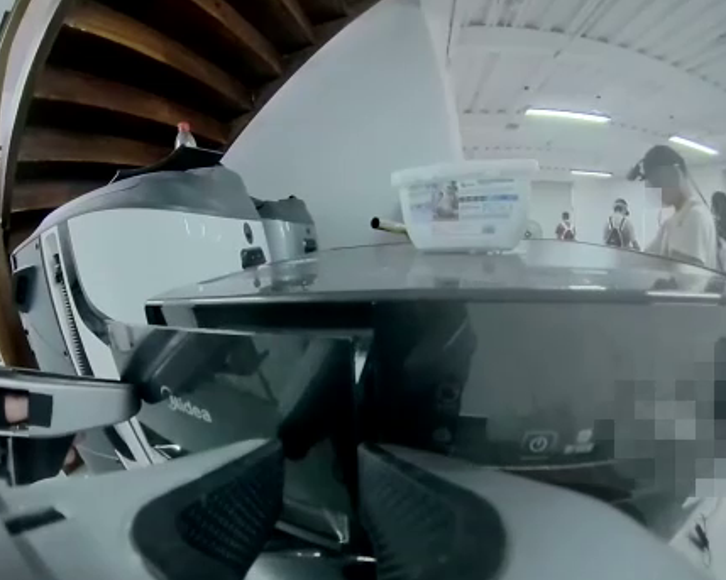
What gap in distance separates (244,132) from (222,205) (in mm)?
1328

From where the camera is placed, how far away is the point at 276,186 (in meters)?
1.490

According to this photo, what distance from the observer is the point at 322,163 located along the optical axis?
4.783 ft

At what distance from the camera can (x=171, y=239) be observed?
363mm

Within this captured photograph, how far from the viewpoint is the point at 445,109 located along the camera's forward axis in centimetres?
137.9

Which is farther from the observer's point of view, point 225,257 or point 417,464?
point 225,257

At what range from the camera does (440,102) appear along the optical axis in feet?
4.489

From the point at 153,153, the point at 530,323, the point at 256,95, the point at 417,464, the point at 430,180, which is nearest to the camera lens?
the point at 417,464

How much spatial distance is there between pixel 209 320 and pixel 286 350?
90mm

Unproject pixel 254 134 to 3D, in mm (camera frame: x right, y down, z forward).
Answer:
(-647, -1004, 1414)

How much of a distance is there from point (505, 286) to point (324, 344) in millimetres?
82

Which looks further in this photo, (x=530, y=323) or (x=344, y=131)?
(x=344, y=131)

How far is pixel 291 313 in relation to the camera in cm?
13.7

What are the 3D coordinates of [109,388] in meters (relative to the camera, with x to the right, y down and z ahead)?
(-0.161, 0.059, 0.107)

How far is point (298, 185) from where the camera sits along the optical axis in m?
1.488

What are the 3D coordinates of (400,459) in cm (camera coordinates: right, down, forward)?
(1.5, 5.8, 7.7)

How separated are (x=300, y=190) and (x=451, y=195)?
1399mm

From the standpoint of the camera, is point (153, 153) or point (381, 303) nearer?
point (381, 303)

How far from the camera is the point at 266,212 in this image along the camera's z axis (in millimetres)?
1044

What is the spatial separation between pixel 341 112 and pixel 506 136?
140.65 inches

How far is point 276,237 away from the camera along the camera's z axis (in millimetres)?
1030

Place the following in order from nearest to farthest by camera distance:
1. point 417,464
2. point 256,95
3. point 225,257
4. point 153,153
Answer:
1. point 417,464
2. point 225,257
3. point 153,153
4. point 256,95
